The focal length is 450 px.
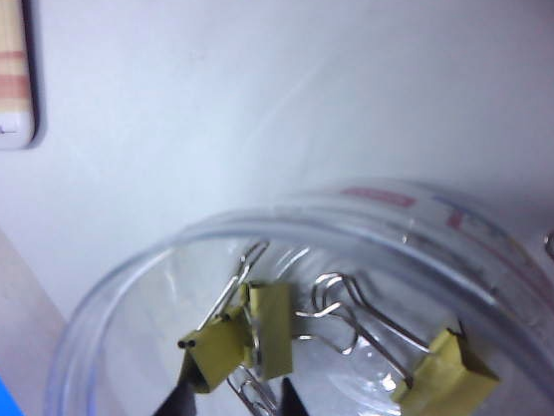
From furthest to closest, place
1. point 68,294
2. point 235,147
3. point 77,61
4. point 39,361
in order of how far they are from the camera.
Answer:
1. point 39,361
2. point 68,294
3. point 77,61
4. point 235,147

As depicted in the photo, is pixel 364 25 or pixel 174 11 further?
pixel 174 11

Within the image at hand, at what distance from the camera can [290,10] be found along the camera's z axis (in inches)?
4.86

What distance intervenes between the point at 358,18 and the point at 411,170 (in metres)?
0.041

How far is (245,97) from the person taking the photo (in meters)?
0.133

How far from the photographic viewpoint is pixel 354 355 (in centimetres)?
13.1

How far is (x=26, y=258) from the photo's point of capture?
0.186 meters

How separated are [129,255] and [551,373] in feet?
0.434

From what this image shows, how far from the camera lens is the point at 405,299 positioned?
0.122 metres

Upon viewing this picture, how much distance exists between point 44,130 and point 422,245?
140mm

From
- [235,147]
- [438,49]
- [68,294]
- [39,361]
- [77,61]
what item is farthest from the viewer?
[39,361]

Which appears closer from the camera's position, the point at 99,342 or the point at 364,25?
the point at 364,25

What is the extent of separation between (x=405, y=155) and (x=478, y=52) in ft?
0.094

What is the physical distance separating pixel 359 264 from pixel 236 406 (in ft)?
0.222

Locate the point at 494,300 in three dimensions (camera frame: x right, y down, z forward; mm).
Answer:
(53, 22, 109)

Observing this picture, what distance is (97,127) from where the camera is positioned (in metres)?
0.159

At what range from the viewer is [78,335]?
0.591 feet

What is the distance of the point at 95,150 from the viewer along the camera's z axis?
16.1 cm

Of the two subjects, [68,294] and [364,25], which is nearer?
[364,25]

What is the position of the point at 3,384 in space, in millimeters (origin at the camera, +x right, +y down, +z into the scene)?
(-179, 116, 299)

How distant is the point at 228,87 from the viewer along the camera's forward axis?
0.135 meters

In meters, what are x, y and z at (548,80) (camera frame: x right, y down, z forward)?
(0.061, -0.028, 0.101)

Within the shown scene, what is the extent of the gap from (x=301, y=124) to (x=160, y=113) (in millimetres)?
49
